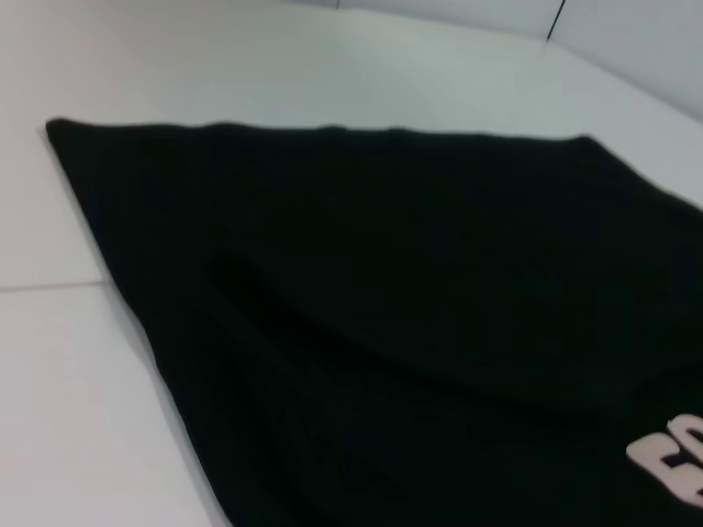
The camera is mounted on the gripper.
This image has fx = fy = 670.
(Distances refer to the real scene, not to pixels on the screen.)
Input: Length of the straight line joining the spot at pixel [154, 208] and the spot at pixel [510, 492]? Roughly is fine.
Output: 23 centimetres
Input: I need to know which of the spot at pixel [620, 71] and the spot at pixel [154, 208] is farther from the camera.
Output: The spot at pixel [620, 71]
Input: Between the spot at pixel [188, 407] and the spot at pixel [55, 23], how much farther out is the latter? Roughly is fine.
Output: 31 centimetres
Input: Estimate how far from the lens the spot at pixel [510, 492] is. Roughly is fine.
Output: 27 centimetres
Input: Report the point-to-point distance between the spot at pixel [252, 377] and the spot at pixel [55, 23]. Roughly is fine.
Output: 44 centimetres
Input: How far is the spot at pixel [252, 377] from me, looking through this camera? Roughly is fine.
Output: 28 centimetres
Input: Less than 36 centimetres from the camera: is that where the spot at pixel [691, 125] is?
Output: No
